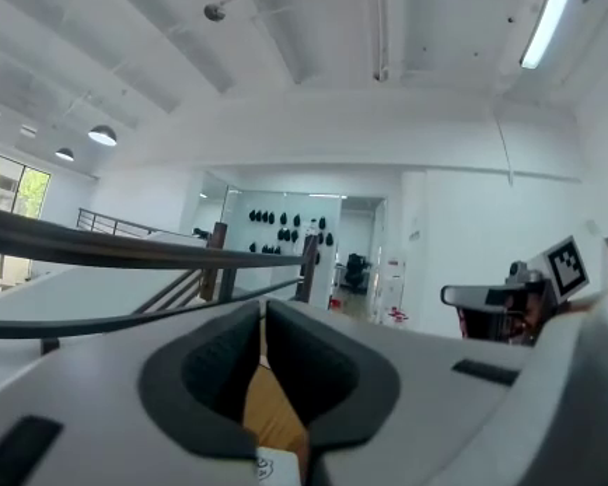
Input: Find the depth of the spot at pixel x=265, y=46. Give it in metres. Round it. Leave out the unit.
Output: 2.0
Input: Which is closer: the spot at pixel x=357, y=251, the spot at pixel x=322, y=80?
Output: spot at pixel x=322, y=80
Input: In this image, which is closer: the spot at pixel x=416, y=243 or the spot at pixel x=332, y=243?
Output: spot at pixel x=416, y=243
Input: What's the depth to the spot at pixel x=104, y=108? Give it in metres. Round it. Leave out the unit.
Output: 2.6
